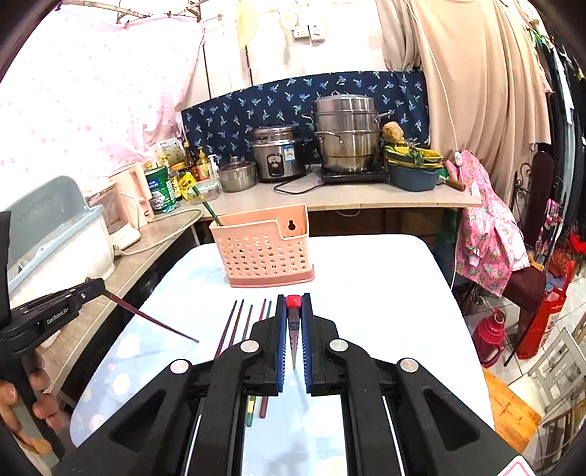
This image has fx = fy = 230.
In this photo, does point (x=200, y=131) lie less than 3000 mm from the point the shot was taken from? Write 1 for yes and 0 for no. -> 1
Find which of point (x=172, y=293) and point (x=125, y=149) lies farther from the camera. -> Farther: point (x=125, y=149)
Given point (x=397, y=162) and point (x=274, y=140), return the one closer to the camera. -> Point (x=397, y=162) is the nearer one.
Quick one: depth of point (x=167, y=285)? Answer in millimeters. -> Looks like 508 mm.
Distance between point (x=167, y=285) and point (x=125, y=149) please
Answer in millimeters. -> Somewhere around 732 mm.
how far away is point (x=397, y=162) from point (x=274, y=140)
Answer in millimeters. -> Estimated: 532 mm.
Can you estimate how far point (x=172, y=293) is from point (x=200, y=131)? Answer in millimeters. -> roughly 1121 mm
